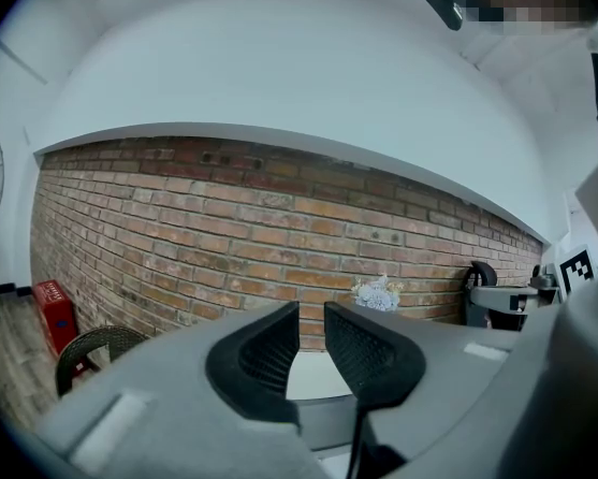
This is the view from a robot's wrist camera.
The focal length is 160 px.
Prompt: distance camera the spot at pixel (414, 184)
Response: 55.0 centimetres

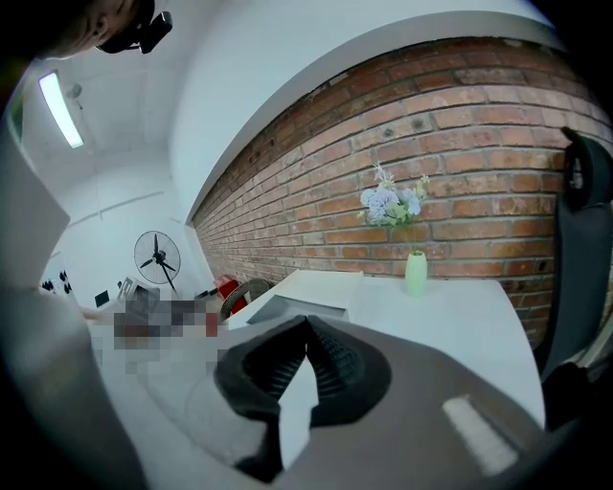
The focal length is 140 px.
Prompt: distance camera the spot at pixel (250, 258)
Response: 106.2 centimetres

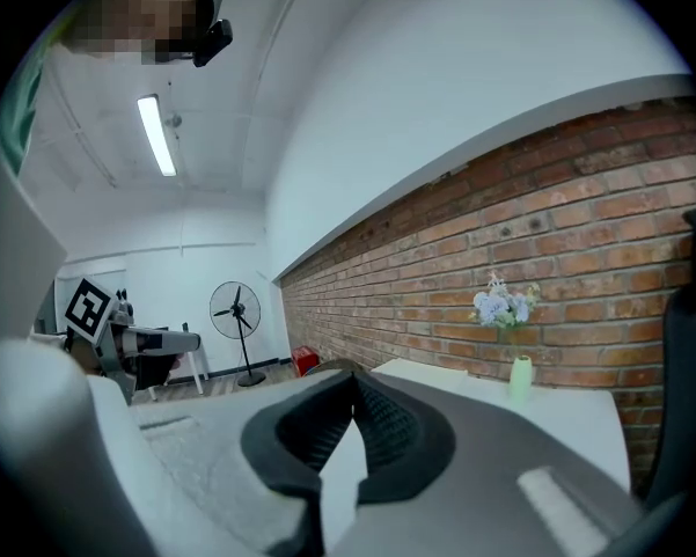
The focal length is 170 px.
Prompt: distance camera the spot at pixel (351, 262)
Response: 103.9 centimetres

